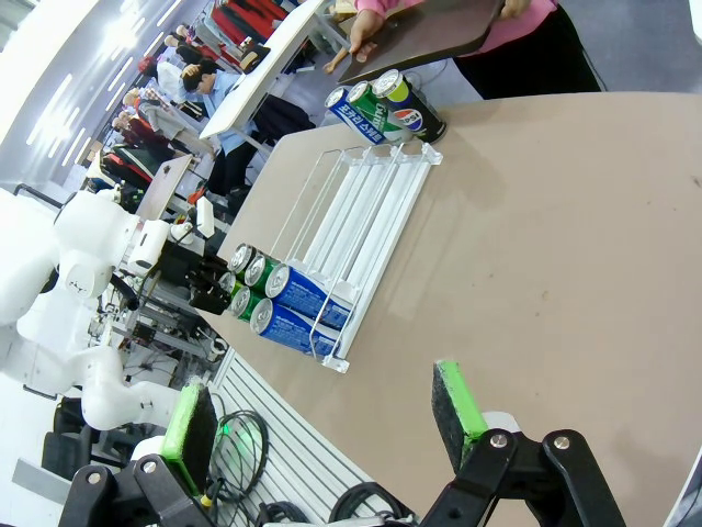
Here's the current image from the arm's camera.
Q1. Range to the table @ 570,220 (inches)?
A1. 16.5 in

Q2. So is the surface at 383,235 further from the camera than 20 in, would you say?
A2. yep

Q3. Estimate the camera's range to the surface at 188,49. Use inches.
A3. 123.4 in

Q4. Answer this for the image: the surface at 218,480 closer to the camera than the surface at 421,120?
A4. nope

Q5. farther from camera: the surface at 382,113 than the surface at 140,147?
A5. nope

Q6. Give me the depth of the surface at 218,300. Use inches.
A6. 24.2 in

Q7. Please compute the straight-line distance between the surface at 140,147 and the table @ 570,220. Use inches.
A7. 184.0 in

